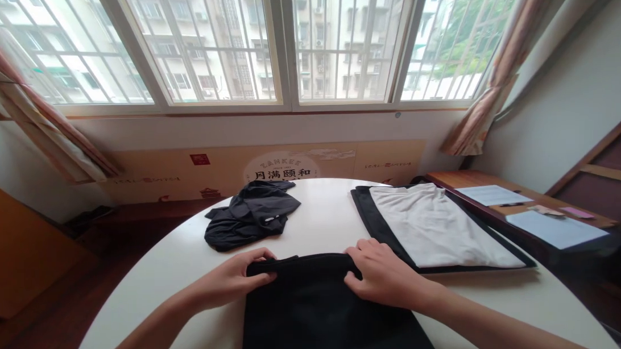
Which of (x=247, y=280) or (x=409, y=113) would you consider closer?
(x=247, y=280)

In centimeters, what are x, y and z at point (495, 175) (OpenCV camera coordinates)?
(134.4, 1.7, 128.7)

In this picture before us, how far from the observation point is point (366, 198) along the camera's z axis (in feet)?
1.75

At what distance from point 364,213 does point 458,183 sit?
3.683ft

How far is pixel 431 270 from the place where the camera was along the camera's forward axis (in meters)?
0.29

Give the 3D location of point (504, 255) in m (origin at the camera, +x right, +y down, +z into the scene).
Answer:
(0.363, 0.202, 0.321)

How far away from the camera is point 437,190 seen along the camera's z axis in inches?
20.61

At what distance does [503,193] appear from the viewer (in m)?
1.02

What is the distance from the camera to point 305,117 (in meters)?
1.24

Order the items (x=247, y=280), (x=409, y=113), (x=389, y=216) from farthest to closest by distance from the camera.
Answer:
(x=409, y=113)
(x=389, y=216)
(x=247, y=280)

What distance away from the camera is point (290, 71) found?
3.620ft

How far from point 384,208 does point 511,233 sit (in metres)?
0.79

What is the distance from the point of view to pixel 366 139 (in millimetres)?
1387

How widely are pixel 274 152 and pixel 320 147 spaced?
1.124 ft

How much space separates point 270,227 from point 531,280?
50.6cm

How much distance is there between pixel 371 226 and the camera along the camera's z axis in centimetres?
41.0

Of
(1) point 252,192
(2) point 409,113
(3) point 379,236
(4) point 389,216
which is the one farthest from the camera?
(2) point 409,113

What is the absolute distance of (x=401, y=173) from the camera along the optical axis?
161.6 centimetres

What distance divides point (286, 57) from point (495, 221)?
1.57 meters

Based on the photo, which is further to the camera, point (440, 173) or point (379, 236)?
point (440, 173)

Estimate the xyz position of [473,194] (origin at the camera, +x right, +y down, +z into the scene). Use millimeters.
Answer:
(952, 157, 1034)

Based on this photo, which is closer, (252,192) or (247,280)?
(247,280)

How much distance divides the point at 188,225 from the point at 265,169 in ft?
3.08
